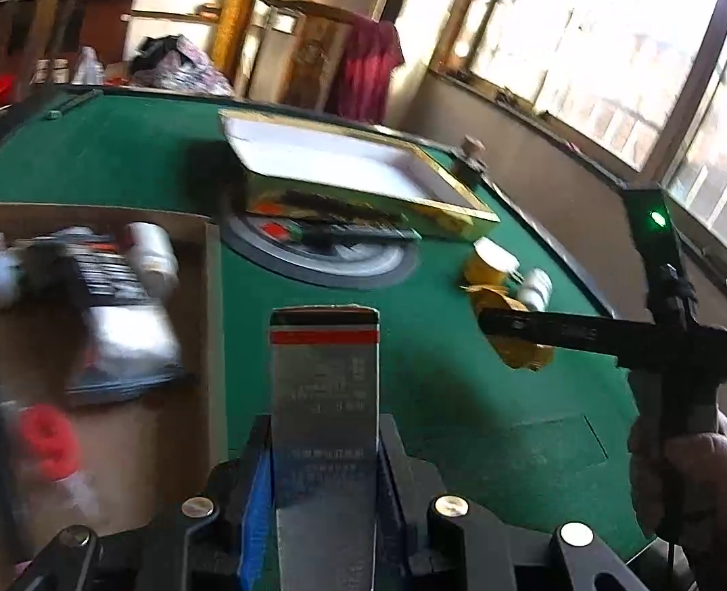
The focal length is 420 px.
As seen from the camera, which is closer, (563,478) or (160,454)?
(160,454)

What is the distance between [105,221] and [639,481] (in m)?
0.395

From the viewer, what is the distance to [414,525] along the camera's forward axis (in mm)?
72

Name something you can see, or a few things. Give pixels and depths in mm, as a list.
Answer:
- cardboard box [212,338]: 203 mm
- packet [526,358]: 277 mm

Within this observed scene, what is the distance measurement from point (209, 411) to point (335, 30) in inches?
54.92

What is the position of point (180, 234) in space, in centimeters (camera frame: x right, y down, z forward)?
(-13.3, -4.6, 28.2)

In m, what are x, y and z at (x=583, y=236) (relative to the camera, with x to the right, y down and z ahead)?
(0.756, -0.209, 1.272)

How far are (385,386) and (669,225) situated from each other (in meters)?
0.208

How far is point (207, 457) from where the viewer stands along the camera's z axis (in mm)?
170

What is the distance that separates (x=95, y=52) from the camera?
158.2 centimetres

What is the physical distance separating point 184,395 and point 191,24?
2286 millimetres

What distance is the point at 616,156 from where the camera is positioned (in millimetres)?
1237

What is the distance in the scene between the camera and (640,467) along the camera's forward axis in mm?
194

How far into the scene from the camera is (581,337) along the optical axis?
208 mm

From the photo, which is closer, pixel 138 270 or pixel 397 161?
pixel 138 270

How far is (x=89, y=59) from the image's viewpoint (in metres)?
1.347

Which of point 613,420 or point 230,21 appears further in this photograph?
point 230,21

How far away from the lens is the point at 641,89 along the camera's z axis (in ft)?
3.908
